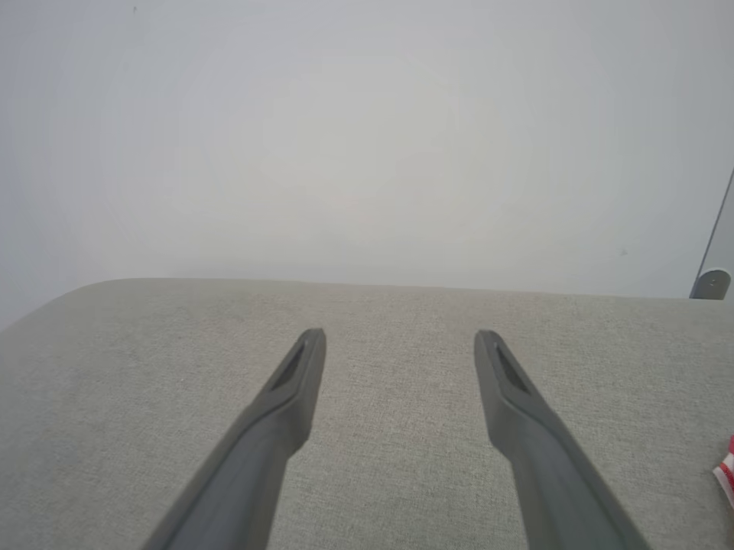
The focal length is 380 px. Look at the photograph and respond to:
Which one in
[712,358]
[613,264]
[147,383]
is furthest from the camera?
[613,264]

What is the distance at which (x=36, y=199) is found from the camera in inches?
29.09

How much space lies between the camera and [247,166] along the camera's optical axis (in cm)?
59.5

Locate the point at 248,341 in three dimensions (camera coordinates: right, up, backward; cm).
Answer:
(-11.7, -6.7, -38.5)

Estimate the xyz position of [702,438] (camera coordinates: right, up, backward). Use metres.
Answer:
(0.209, -0.103, -0.215)

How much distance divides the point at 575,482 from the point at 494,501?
0.18 metres

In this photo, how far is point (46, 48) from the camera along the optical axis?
1.869 feet

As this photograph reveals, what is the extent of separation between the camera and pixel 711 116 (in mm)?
399

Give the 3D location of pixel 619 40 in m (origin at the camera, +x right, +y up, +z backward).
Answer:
(0.280, 0.261, -0.390)

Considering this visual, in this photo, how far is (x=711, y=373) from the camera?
10.05 inches

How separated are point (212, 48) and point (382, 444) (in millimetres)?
543

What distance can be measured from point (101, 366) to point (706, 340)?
56.6 centimetres

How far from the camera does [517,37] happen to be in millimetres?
417

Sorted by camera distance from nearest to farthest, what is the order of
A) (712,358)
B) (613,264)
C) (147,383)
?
(712,358), (147,383), (613,264)

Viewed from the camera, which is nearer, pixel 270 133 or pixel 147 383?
pixel 147 383

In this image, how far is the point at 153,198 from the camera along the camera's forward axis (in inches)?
26.42

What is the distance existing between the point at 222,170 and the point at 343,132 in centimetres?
21.3

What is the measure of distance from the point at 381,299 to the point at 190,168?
415 mm

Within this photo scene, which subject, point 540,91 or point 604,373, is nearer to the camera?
point 604,373

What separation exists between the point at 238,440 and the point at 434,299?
338 millimetres

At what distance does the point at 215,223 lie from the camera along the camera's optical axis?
2.182 feet

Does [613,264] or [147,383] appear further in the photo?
[613,264]

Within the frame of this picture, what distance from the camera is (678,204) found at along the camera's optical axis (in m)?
0.46
